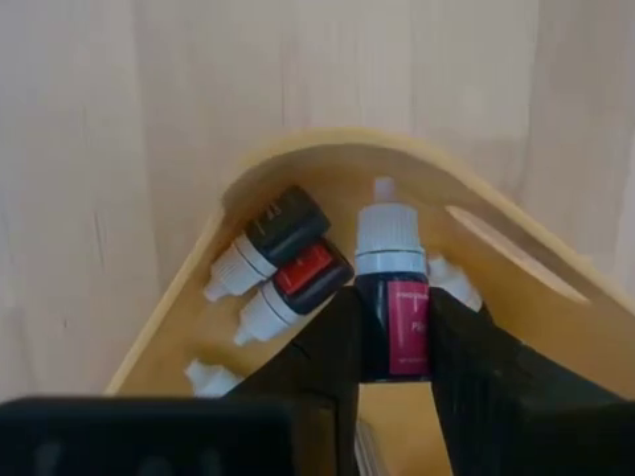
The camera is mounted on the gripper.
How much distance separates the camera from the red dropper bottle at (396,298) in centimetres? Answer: 9.1 centimetres
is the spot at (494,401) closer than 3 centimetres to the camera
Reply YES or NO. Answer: NO
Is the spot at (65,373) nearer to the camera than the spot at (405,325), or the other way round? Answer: The spot at (405,325)
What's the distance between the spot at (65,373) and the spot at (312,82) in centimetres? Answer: 14.0 centimetres
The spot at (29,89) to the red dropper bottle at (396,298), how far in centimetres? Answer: 13.4 centimetres
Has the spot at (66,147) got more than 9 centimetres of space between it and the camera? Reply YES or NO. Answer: YES
